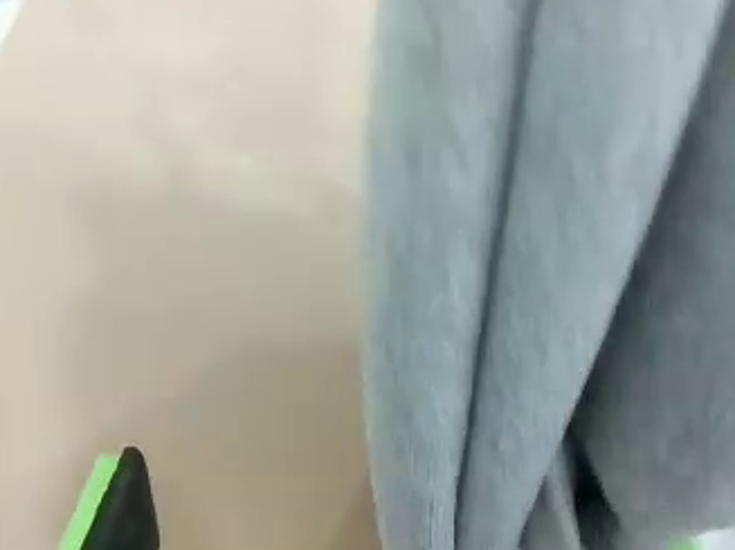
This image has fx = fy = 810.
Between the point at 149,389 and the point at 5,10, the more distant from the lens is the point at 5,10.
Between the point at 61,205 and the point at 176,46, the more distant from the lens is the point at 176,46.
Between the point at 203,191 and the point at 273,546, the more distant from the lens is the point at 203,191.
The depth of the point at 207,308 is 44.6 cm.
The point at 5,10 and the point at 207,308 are 41.6 cm apart.
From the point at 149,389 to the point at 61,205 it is 12.0 cm.
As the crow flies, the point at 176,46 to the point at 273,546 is 33.5 cm.
